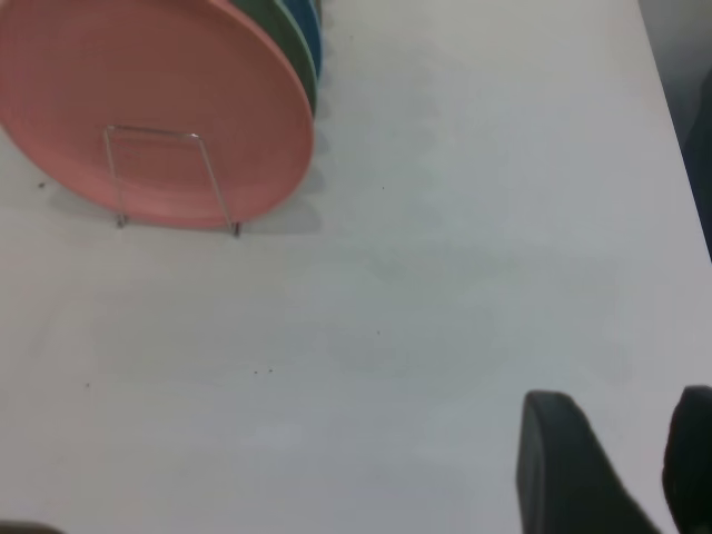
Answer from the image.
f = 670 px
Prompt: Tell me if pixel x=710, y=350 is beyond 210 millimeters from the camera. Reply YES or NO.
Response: YES

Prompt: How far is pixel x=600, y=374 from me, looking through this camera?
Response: roughly 463 millimeters

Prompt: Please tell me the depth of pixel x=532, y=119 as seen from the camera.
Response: roughly 583 millimeters

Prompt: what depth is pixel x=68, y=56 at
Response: roughly 404 millimeters

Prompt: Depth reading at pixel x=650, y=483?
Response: roughly 426 millimeters

